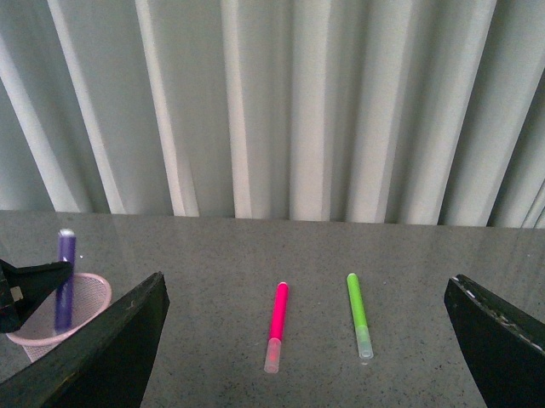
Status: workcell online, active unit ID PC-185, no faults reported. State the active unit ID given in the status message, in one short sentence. The active unit ID is PC-185.
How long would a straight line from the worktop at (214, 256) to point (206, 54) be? 326mm
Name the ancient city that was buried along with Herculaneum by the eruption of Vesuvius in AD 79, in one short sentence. The city was Pompeii.
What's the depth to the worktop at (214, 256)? 557mm
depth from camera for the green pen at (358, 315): 425mm
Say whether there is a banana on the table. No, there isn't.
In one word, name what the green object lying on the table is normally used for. Writing
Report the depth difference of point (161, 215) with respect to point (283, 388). 320mm
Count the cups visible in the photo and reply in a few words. Just one cup
